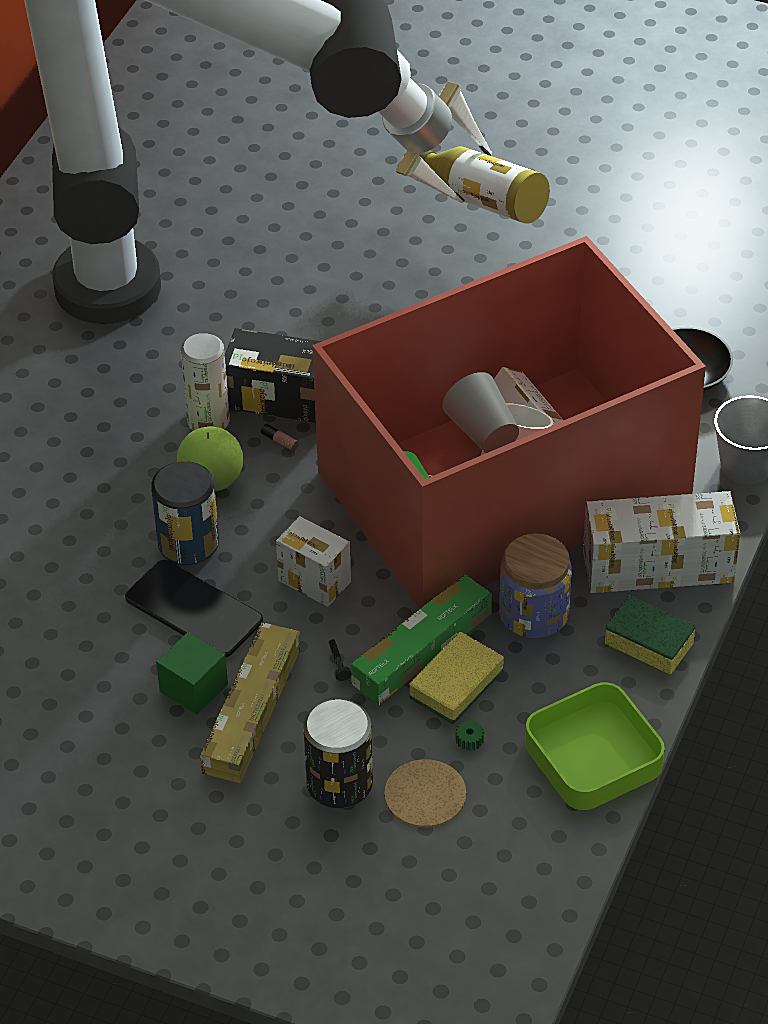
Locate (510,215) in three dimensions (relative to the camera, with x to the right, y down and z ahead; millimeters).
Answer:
(160, -376, 3467)

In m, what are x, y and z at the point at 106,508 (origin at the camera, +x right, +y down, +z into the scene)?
(-0.339, -0.004, 3.343)

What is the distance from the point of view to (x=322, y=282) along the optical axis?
3.607 meters

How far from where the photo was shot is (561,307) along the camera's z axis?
339.1 cm

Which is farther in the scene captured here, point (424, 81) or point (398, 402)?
point (424, 81)

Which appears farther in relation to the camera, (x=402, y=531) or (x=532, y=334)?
(x=532, y=334)

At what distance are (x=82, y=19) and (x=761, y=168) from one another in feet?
3.339

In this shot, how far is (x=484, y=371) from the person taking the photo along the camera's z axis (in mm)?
3398

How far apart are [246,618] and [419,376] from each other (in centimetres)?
37.8

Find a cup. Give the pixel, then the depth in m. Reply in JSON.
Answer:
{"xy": [481, 411], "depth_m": 3.169}

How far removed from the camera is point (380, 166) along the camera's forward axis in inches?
148.08

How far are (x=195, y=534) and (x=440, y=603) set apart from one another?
0.305 metres

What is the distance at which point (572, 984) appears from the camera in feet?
9.486

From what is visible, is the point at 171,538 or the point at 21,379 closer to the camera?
the point at 171,538

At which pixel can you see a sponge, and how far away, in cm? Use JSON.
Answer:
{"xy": [456, 677], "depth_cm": 312.3}

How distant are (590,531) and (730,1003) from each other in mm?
977

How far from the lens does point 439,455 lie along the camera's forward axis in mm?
3391

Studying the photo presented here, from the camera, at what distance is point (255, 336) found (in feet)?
11.243

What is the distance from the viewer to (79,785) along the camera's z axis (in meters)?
3.063
